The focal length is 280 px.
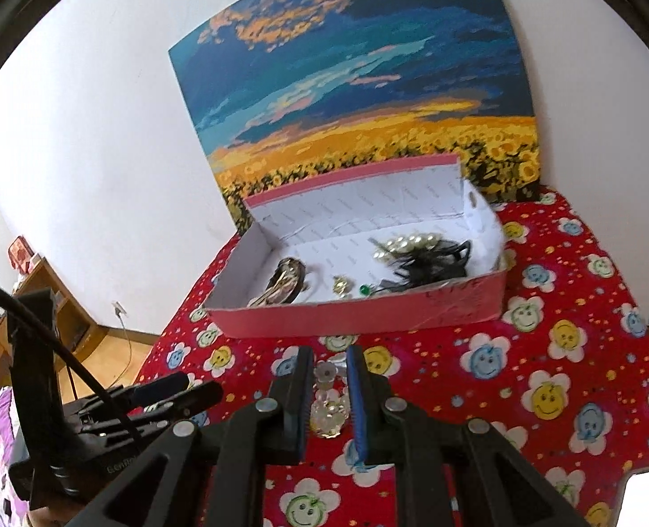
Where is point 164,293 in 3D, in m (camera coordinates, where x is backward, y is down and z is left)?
(-0.826, 0.094, 0.554)

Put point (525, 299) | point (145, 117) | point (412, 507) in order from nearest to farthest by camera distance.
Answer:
point (412, 507) → point (525, 299) → point (145, 117)

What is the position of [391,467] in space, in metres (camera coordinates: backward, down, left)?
(-0.133, 0.128, -0.042)

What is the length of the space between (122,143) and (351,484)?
2.480ft

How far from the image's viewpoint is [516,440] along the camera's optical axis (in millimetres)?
113

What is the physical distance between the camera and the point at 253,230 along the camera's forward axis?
369 mm

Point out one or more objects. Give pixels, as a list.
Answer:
- beads (327, 402)

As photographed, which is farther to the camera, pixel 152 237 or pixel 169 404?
pixel 152 237

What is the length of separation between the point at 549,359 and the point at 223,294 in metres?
0.320

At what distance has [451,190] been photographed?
0.286 meters

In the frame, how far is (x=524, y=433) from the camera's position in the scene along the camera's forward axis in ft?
0.372

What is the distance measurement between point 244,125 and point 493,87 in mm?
349

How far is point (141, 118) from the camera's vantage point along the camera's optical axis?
43.1 cm

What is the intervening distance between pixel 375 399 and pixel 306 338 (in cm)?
17.5

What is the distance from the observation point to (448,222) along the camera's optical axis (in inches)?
12.10

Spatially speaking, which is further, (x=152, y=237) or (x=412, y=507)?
(x=152, y=237)

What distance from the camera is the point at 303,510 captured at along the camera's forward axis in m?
0.123

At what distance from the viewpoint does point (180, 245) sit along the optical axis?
25.16 inches
